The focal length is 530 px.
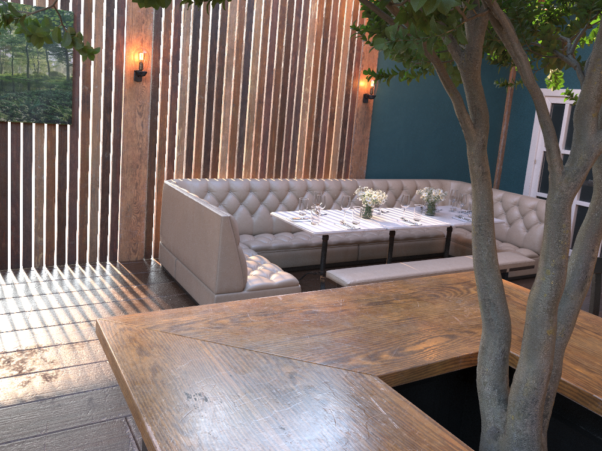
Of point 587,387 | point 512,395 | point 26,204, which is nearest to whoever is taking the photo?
point 512,395

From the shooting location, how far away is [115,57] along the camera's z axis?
16.1 feet

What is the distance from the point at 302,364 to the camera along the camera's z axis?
1.53m

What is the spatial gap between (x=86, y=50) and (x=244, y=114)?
14.7 ft

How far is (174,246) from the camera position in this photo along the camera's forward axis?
4.84 meters

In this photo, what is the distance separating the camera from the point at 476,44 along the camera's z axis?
50.6 inches

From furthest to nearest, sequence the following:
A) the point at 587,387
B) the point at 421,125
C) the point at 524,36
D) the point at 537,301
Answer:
the point at 421,125, the point at 524,36, the point at 587,387, the point at 537,301

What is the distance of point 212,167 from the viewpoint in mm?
5634

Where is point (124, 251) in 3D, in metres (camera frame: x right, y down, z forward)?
(-1.77, 0.26, 5.37)

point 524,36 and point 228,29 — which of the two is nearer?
point 524,36

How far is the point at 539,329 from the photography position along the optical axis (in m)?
1.26

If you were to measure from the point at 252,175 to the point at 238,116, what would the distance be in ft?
2.19

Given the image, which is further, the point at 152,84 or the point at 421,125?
the point at 421,125

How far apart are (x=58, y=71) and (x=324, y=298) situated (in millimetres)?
3765

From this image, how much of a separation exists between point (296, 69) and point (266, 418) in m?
5.09

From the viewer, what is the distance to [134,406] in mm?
1284

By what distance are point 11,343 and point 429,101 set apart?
5.57m

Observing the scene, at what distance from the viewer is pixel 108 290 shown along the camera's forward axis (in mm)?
4588

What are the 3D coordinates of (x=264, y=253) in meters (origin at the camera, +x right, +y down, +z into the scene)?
(-0.36, 0.28, 5.29)

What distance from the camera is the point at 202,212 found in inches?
166

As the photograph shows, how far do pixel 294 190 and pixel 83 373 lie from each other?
322 cm

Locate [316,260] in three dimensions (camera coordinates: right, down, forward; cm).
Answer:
(17, 36, 563)

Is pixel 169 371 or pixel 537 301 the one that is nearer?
pixel 537 301
